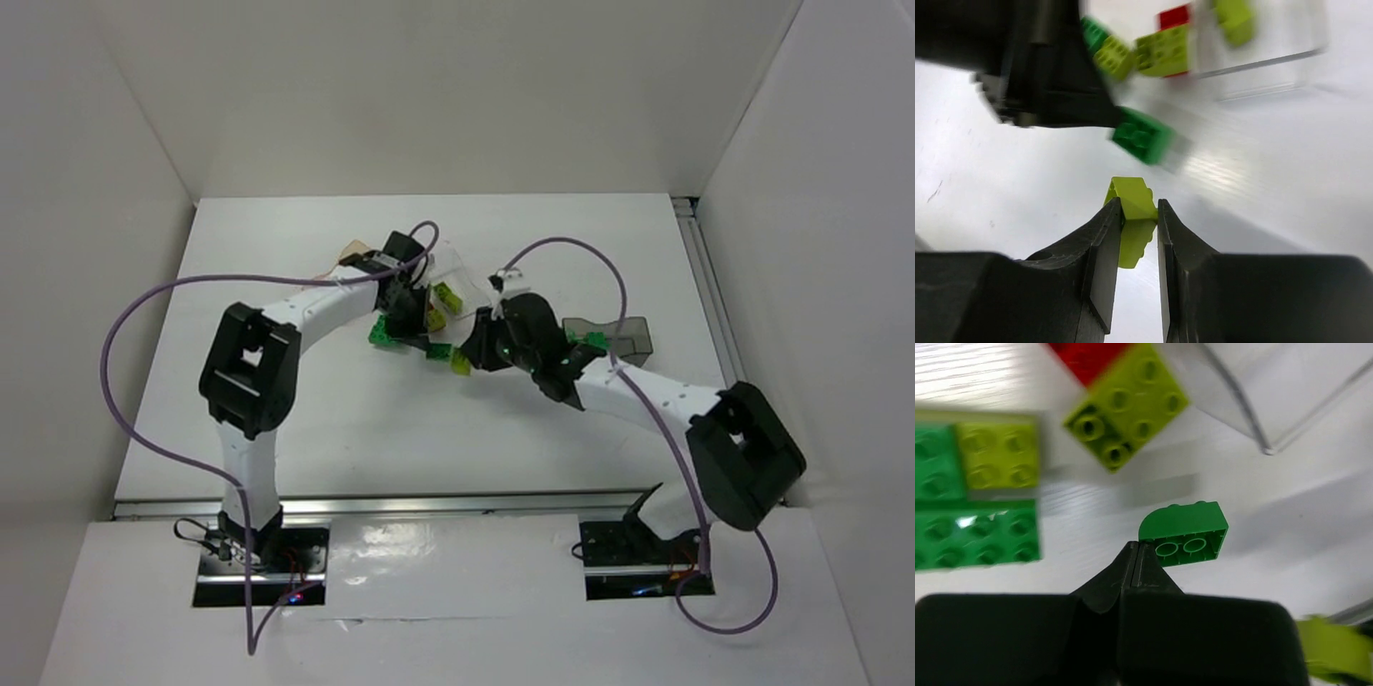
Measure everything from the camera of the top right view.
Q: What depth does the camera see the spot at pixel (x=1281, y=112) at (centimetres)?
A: 22.8cm
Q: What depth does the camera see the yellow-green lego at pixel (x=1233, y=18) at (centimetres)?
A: 21.4cm
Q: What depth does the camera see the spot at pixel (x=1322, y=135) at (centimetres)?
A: 21.5cm
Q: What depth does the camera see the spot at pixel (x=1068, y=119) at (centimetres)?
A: 19.9cm
